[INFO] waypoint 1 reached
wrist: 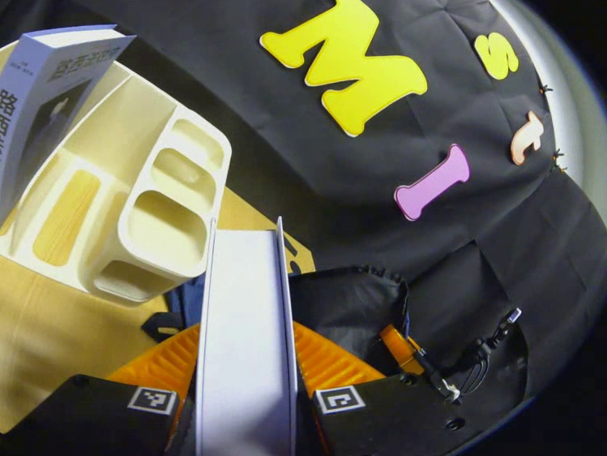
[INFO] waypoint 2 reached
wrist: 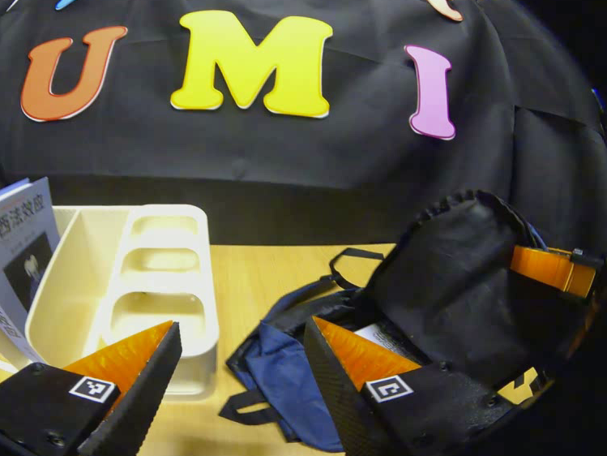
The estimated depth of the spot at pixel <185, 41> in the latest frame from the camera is 36.9 centimeters.
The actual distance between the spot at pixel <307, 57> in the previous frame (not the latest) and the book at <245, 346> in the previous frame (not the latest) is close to 58.9 centimeters.
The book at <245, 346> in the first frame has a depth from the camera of 9.9 centimeters.
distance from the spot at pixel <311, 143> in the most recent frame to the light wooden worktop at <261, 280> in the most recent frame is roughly 34.4 centimeters
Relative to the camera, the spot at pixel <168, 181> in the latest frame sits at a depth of 47.7 centimeters.
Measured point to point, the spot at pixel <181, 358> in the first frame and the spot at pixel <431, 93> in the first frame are 75.8 centimeters apart.
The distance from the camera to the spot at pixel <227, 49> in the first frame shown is 38.8 centimeters.
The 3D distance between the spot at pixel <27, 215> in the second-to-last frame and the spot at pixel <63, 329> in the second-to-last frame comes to 16.5 centimeters.
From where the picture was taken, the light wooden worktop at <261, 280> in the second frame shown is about 47.9 centimeters away.
